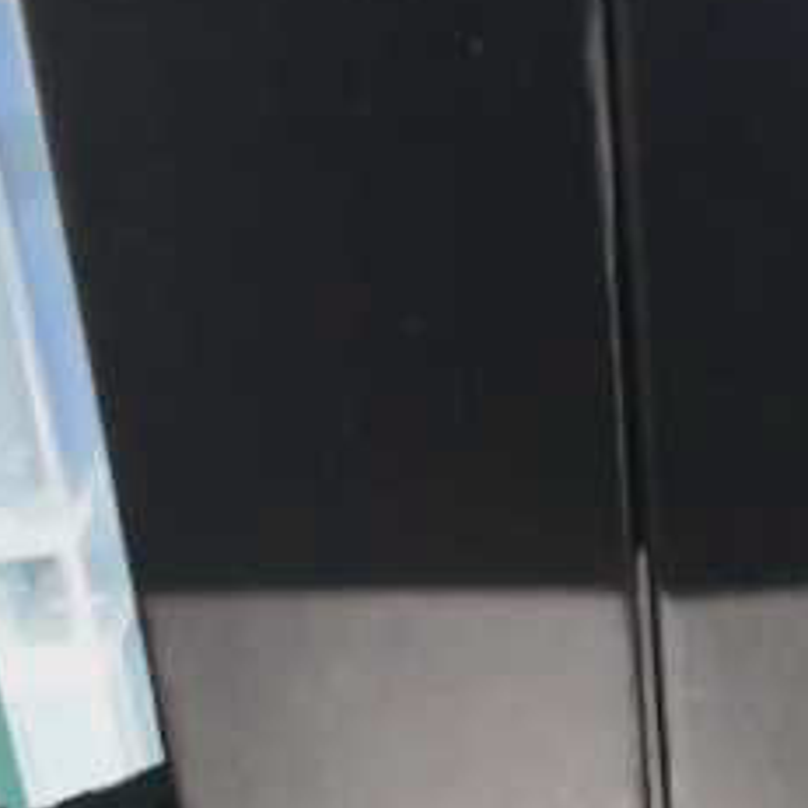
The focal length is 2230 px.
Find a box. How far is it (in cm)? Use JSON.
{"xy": [327, 103], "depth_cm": 12.3}
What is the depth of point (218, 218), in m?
0.127
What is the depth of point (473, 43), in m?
0.122
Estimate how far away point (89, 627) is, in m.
0.287
